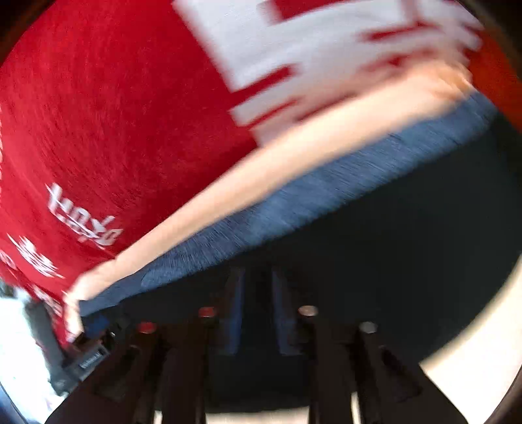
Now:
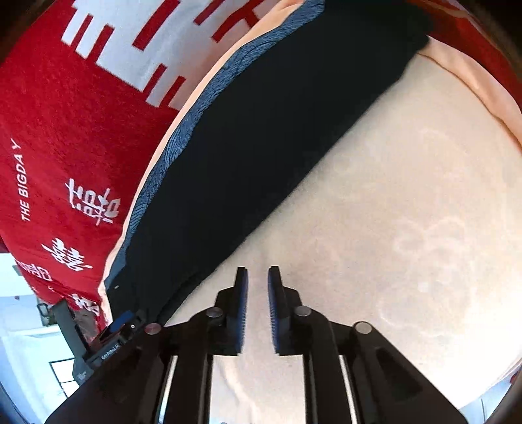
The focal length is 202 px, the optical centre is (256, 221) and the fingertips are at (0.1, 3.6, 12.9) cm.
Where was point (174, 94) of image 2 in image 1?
[271, 117]
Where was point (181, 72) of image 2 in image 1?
[306, 92]
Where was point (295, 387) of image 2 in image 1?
out of view
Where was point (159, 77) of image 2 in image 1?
[275, 83]
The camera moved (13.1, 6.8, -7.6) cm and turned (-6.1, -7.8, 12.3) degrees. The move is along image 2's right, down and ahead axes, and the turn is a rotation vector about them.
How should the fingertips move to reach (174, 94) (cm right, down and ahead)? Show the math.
Match in image 1: (271, 117)
Lens distortion: too large to triangulate
Estimated depth ≈ 23.0 cm
Right of the camera ≈ -11.8 cm
Down from the camera ≈ -18.2 cm
From the fingertips = (right, down, depth) - fingertips = (-11.8, -18.2, 23.0) - (0.1, 3.6, 12.9) = (-11.9, -21.8, 10.1) cm
Between the fingers? no
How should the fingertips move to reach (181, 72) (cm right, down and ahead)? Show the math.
Match in image 1: (306, 92)
Lens distortion: too large to triangulate
Estimated depth ≈ 20.3 cm
Right of the camera ≈ -10.1 cm
Down from the camera ≈ -20.1 cm
From the fingertips = (right, down, depth) - fingertips = (-10.1, -20.1, 20.3) - (0.1, 3.6, 12.9) = (-10.2, -23.7, 7.4) cm
Between the fingers? no
